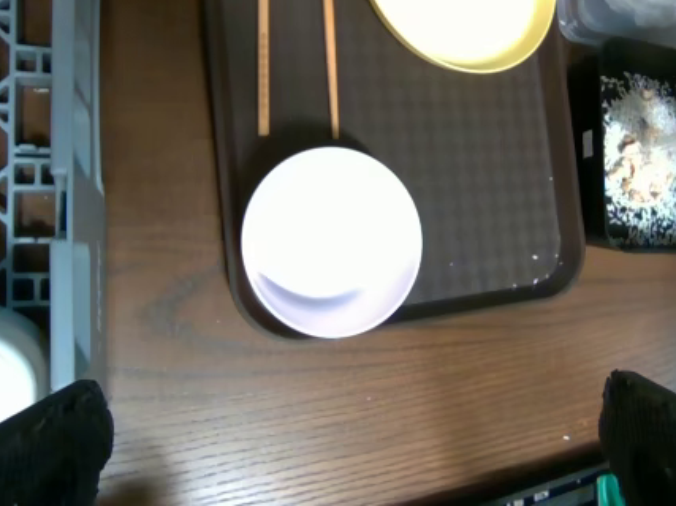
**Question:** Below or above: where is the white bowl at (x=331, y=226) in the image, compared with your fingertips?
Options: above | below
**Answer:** above

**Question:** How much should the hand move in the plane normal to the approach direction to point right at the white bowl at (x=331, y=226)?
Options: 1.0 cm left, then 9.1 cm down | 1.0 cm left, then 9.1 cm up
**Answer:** 1.0 cm left, then 9.1 cm down

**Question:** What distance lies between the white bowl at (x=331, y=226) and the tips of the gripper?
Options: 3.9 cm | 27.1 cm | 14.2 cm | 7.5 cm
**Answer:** 27.1 cm

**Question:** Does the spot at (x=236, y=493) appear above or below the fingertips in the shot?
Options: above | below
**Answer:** below

